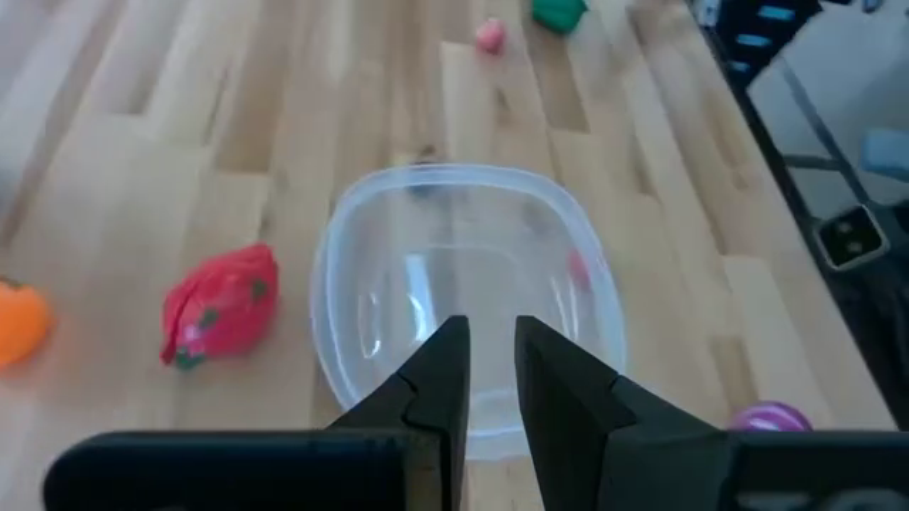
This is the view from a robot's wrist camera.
**Question:** From the tips of the fingers, how far forward along the approach axis is the red fruit at (219, 305)?
**Answer:** Approx. 11.0 cm

**Question:** Is it a move to the right to line the TCP up with the red fruit at (219, 305)? Return a boolean.
**Answer:** False

